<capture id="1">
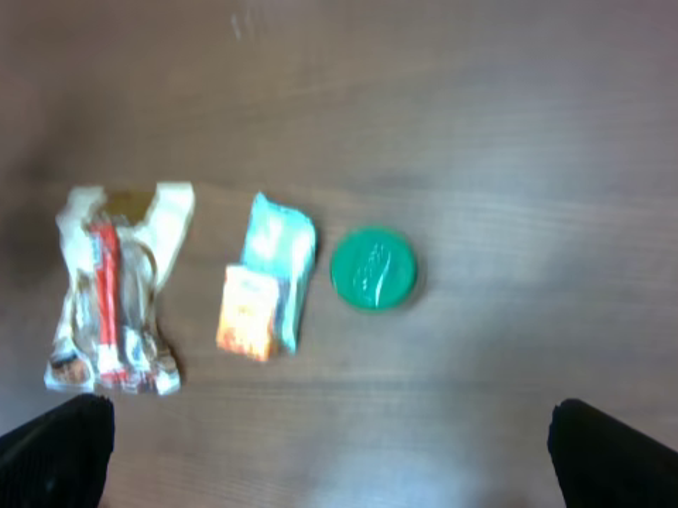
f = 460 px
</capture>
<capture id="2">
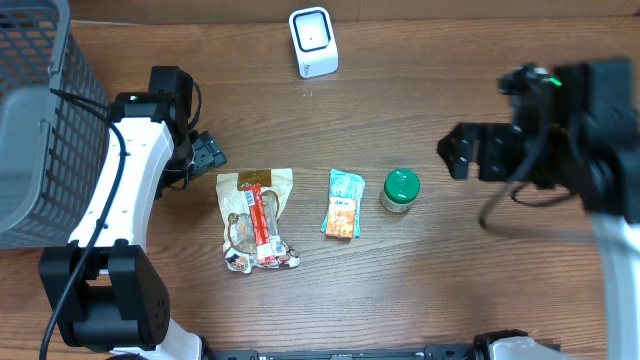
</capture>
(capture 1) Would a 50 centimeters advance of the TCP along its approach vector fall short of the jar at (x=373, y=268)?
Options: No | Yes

No

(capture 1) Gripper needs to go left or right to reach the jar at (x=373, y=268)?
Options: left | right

right

